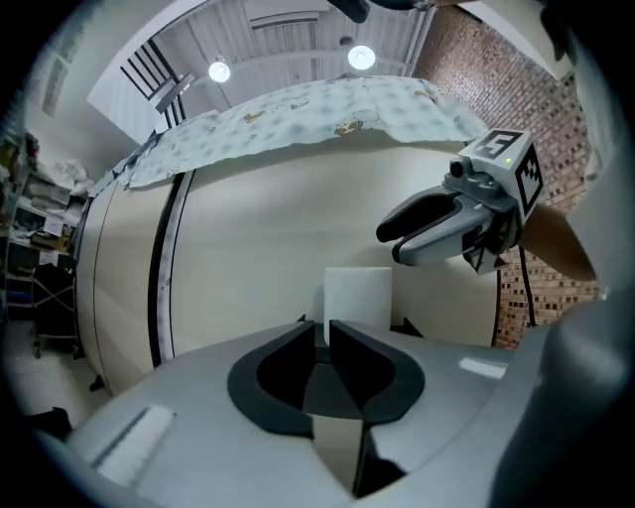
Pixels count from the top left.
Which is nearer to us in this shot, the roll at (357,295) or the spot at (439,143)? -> roll at (357,295)
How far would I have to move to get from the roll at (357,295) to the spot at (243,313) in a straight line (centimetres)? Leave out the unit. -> 25.1
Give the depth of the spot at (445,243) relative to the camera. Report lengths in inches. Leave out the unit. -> 3.9
